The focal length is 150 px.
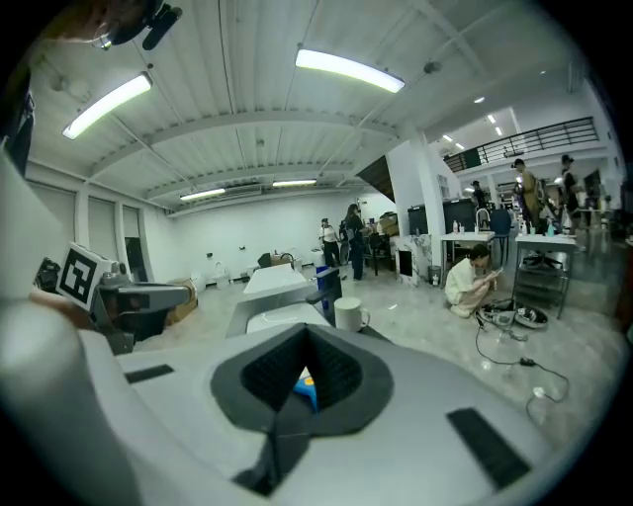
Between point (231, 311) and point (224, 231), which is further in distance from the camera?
point (224, 231)

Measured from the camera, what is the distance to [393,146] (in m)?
2.46

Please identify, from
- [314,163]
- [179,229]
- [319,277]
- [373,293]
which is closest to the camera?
[319,277]

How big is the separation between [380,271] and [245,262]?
4.06 m

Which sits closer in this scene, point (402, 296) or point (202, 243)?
point (402, 296)

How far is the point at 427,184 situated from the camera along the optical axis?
1986 mm

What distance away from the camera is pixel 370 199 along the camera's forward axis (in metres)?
5.67

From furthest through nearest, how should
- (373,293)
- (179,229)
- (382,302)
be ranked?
(179,229)
(373,293)
(382,302)

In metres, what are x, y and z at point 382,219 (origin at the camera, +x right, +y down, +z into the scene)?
(1.813, -0.800, 3.392)

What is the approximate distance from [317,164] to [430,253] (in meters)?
3.30

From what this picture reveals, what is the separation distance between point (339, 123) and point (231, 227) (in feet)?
13.79

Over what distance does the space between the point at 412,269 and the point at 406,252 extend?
30.3 cm

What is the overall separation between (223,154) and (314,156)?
199.3cm

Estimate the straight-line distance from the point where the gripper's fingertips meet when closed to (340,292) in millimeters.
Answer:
448

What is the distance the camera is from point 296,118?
1.70 meters

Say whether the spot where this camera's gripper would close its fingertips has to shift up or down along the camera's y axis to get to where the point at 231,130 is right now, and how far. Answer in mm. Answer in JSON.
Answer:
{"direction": "up", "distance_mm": 1967}

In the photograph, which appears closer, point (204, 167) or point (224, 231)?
point (204, 167)

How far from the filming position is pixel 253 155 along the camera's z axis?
2676mm

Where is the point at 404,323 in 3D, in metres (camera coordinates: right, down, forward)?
(1.074, 0.800, 1.413)

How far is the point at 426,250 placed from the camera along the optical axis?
212.5cm

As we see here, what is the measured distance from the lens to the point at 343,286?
2881 mm

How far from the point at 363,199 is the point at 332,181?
158.1cm

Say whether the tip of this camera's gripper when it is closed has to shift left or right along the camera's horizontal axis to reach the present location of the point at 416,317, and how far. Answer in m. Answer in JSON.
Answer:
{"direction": "right", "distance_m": 1.279}

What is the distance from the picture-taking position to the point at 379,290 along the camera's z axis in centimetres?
238.8

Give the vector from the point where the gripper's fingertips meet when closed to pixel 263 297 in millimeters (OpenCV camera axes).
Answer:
(-259, 219, 743)

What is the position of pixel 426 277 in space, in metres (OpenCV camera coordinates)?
(2.039, 0.427, 2.158)

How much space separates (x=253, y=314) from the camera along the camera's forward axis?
66.4 centimetres
